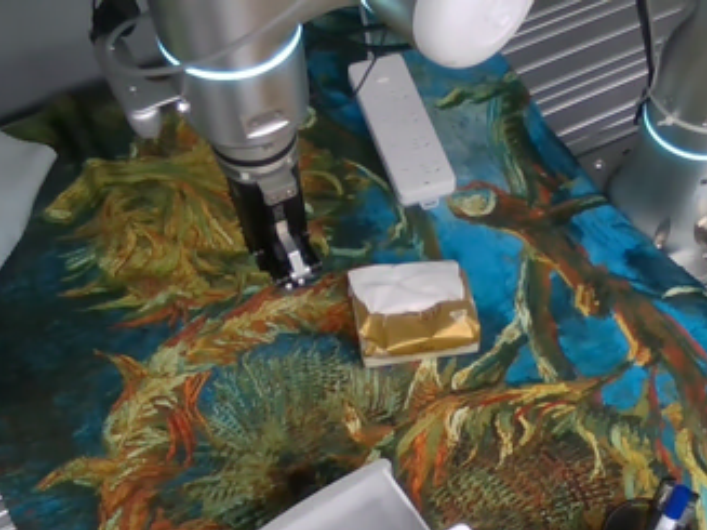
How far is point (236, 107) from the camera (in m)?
0.704
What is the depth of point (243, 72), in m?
0.680
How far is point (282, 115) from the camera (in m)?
0.730
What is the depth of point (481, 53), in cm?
65.3
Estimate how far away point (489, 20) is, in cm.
63.2
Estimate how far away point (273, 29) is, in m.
0.662
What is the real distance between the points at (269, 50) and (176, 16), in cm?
6.5
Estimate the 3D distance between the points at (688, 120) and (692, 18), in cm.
10.9
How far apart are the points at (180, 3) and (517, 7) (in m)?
0.214
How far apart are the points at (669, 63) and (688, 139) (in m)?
0.084
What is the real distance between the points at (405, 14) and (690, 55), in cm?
45.4
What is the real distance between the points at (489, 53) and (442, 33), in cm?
5.2
